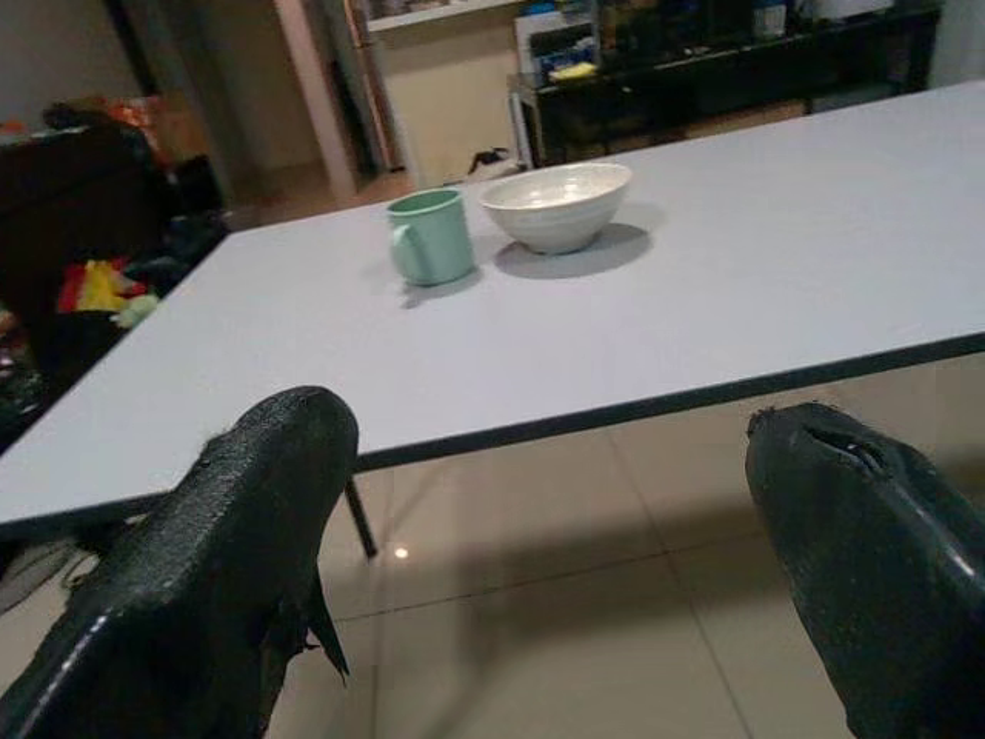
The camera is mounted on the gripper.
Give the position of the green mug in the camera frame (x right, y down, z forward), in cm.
(-6.2, -11.8, 57.9)
